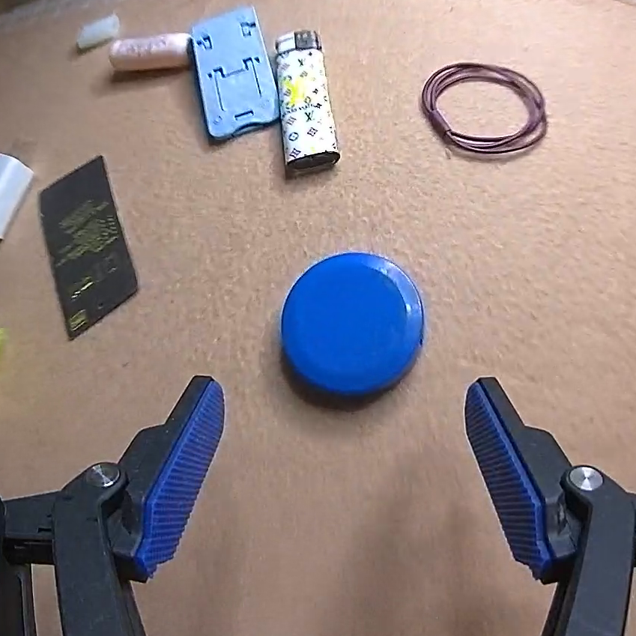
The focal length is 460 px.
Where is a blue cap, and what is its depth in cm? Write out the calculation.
Position in the image: (354, 312)
Edge pixels: (352, 252), (352, 395)
Span in pixels = 395 − 252 = 143 px
Actual span ≈ 4.9 cm
Distance from the camera = focal length × actual span ÷ span in pixels = 460 × 4.9 ÷ 143 = 15.8 cm
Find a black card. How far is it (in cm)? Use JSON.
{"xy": [79, 220], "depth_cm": 21.5}
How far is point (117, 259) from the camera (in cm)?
20.0
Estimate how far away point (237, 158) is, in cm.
20.5
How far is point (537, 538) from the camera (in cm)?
6.4
